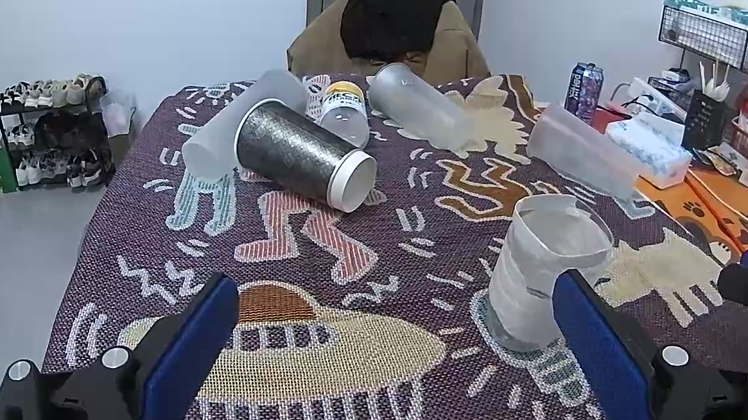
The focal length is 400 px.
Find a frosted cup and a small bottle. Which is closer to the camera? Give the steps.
Frosted cup: at (399, 93), depth ≈ 56.7 cm
Small bottle: at (346, 120), depth ≈ 48.4 cm
Compare the depths: 48.4 < 56.7
Closer: small bottle
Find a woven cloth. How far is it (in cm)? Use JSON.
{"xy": [360, 417], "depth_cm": 20.7}
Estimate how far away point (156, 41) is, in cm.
153.5
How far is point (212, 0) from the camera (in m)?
1.544
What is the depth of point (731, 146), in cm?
65.5
